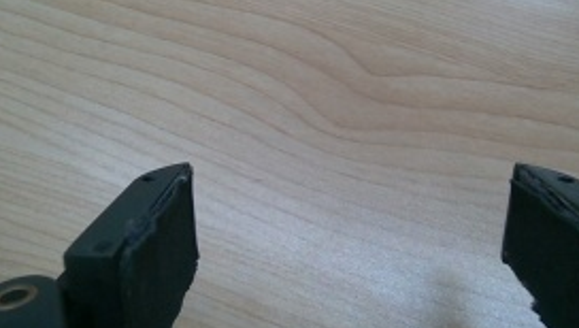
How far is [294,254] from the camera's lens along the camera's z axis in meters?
0.137

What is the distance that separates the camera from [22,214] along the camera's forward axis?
0.501 ft

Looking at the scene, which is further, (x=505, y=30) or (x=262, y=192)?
(x=505, y=30)

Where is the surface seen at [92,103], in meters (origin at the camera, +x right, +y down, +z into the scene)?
(-0.071, -0.022, 0.171)

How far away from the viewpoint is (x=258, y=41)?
6.98 inches

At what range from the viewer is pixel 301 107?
0.529 ft

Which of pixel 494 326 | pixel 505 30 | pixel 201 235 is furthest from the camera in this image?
pixel 505 30

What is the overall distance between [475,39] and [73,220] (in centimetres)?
15.3

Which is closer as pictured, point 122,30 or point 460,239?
point 460,239

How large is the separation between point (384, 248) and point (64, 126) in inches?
4.67

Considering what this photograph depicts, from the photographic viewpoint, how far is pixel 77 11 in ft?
0.640

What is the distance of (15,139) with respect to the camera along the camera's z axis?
16.7cm

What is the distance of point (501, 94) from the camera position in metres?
0.155

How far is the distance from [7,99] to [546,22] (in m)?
0.203

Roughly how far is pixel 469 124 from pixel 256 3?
0.096 meters

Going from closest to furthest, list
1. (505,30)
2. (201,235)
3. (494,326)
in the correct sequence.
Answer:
(494,326)
(201,235)
(505,30)

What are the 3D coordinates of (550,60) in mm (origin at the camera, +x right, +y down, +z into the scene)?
(93, -37, 160)

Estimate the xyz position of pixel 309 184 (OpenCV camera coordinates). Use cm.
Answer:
(0.7, 0.6, 14.7)

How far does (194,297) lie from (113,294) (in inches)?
2.87

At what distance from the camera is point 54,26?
0.192m

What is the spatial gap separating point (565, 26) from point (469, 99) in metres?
0.051

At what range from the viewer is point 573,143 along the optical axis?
0.145 metres

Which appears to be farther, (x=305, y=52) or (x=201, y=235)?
(x=305, y=52)
